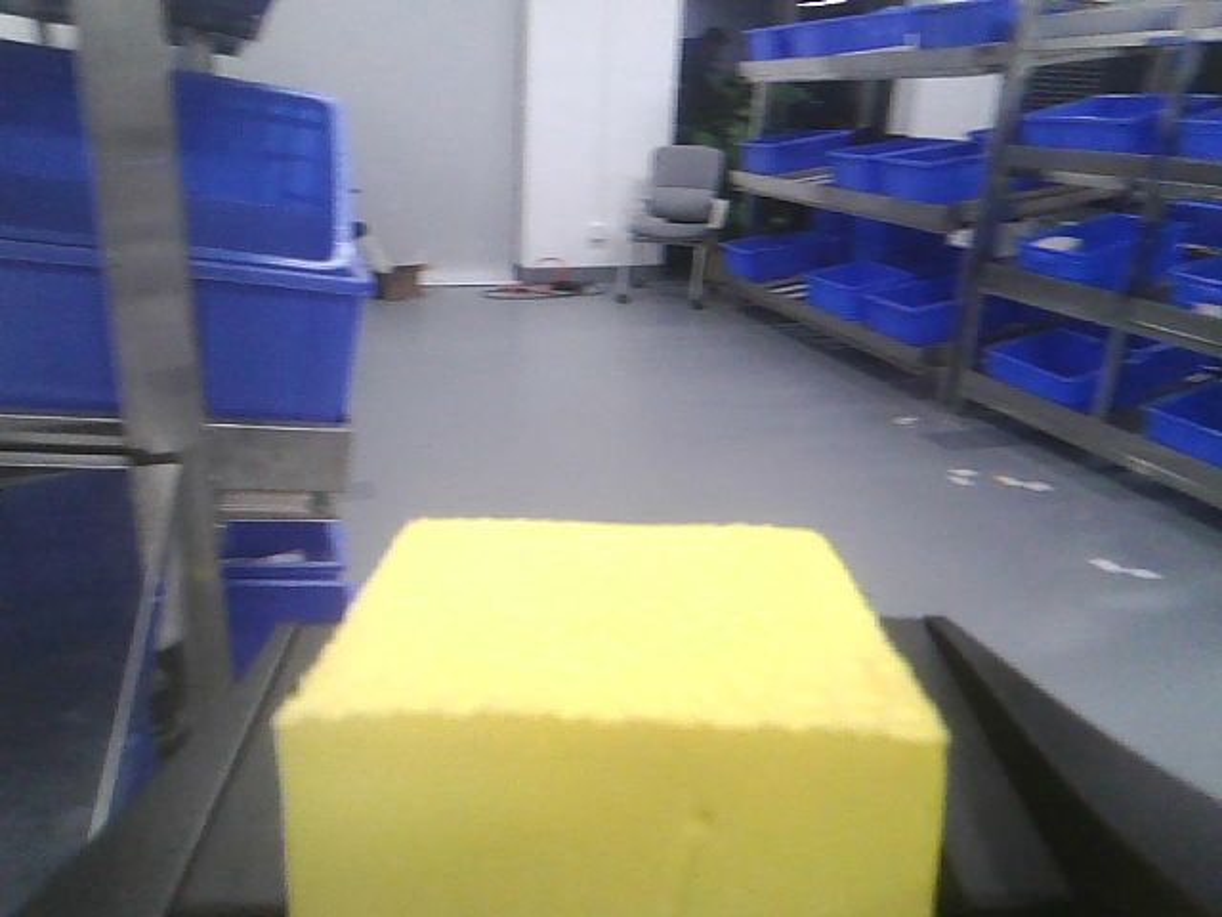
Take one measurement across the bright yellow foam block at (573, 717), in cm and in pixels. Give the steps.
Physical size ≈ 5.1 cm
Edge pixels: (275, 717), (940, 717)
Size in the image = 940 - 275 = 665 px
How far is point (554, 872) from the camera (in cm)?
7.3
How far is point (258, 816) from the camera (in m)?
0.085
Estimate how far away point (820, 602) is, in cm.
9.1
